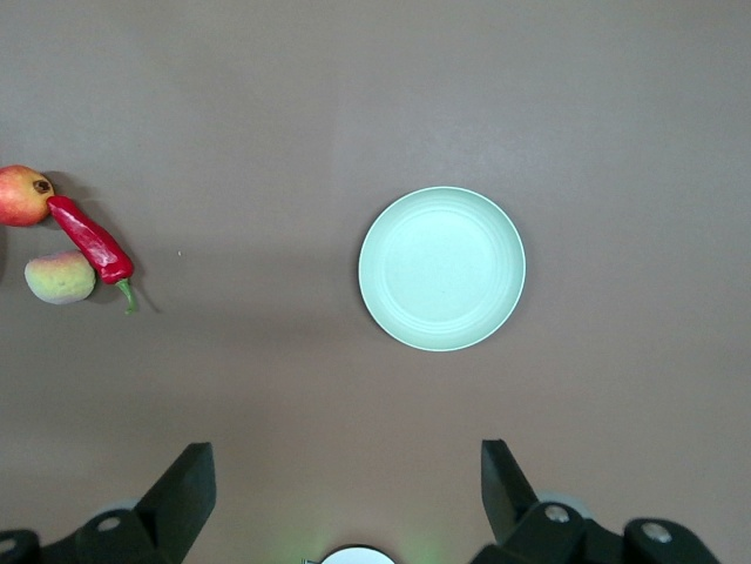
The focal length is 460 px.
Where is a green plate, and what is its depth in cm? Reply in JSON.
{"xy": [441, 255], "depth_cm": 62.2}
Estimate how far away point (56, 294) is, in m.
0.586
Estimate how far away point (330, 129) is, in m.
0.599
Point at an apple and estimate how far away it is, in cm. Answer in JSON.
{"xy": [25, 188], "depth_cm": 56.9}
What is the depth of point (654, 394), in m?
0.659
